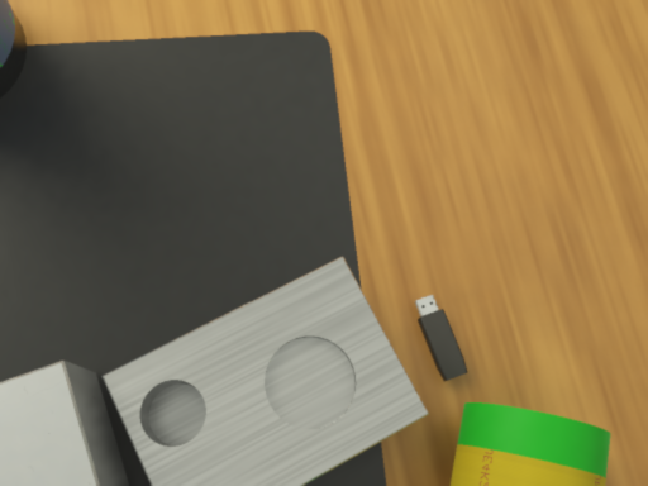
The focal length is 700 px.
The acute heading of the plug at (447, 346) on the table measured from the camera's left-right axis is 70 deg.
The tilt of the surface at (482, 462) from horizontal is 55 deg.
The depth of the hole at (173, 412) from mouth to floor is 20mm.
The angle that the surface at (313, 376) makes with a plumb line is 90 deg.
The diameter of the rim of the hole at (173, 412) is 22mm.
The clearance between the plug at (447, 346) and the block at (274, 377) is 18mm.
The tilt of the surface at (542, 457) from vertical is 77 deg.
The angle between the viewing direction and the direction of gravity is 16 deg.
